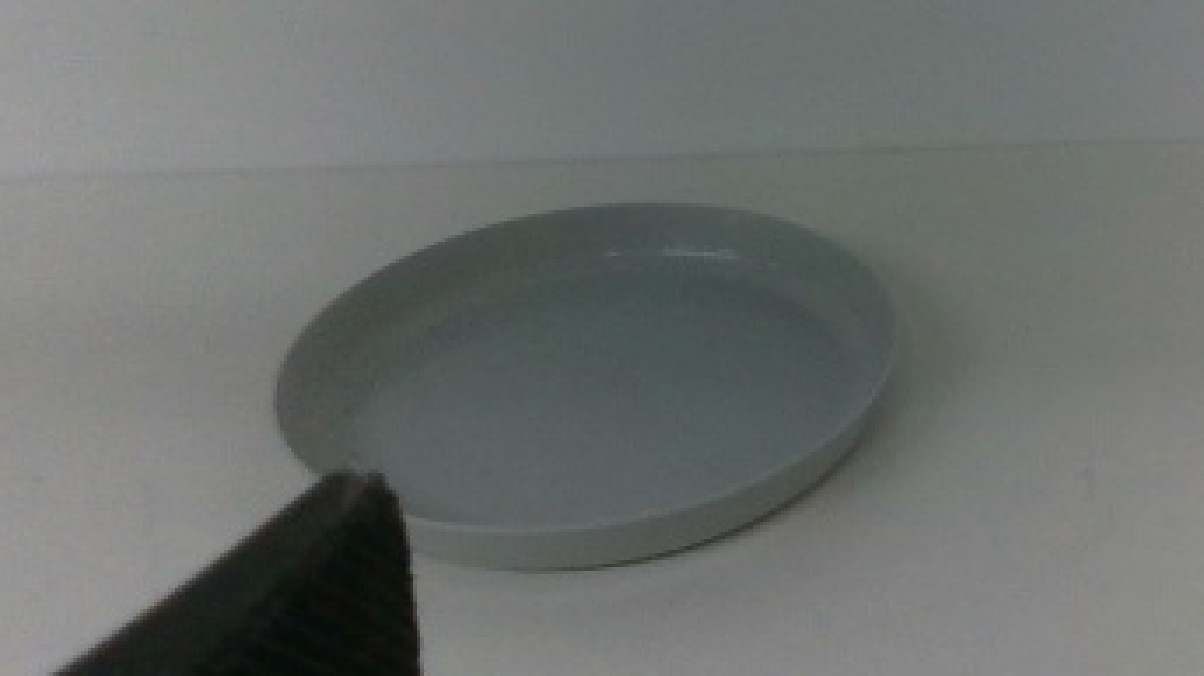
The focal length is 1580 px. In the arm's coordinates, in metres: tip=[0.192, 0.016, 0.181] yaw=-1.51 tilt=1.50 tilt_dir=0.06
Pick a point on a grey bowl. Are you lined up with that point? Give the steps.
Grey bowl: pixel (603, 369)
Spot straight below the gripper: below the picture
Gap right in the picture ≈ -0.075 m
Gap up in the picture ≈ 0.335 m
Picture right, in the arm's axes = (cos(yaw), sin(yaw)) = (cos(-1.51), sin(-1.51)) = (0.061, -0.998)
Picture up, in the arm's axes = (-sin(yaw), cos(yaw)) = (0.998, 0.061)
Move = gap right * picture right + gap up * picture up = -0.075 * (0.061, -0.998) + 0.335 * (0.998, 0.061) = (0.330, 0.095) m
Goal = tip + move = (0.192, 0.016) + (0.330, 0.095) = (0.522, 0.111) m
Distance to move = sqrt(0.330^2 + 0.095^2) = 0.343 m
Lined up (within 0.02 m)? 0.343 >= 0.02, so no
